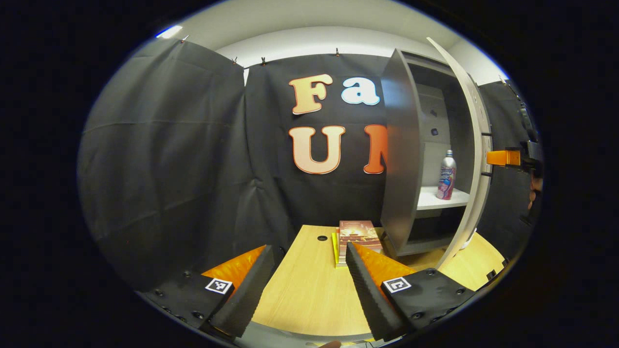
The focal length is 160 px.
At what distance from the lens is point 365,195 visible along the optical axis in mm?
920

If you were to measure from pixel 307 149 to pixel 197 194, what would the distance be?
69.6 cm

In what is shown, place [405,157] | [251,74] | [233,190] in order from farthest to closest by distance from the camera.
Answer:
[251,74]
[233,190]
[405,157]

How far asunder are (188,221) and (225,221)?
0.23m

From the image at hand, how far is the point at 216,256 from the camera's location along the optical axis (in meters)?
0.61

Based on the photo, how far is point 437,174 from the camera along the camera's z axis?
63.8 centimetres

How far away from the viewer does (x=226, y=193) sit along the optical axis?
757 millimetres

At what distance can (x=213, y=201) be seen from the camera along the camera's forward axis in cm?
66.7

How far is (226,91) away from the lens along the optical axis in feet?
2.43

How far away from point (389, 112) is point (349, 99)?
351 millimetres

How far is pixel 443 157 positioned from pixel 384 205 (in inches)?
18.09

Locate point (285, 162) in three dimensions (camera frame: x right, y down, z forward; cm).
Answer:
(-16.2, -8.4, 103.6)

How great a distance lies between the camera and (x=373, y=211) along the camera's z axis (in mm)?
922

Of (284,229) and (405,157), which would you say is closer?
(405,157)

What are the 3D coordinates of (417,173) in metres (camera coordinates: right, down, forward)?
(0.327, -0.003, 0.396)

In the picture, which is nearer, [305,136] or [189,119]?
[189,119]

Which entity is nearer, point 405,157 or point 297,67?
point 405,157

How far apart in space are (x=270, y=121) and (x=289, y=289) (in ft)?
3.49

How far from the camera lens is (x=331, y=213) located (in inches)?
39.04

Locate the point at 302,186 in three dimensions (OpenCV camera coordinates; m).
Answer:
(-0.045, 0.094, 1.031)

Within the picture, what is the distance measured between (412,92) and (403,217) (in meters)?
0.49

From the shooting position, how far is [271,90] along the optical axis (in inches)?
37.72

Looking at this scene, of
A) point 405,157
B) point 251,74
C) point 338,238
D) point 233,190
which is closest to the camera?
point 405,157
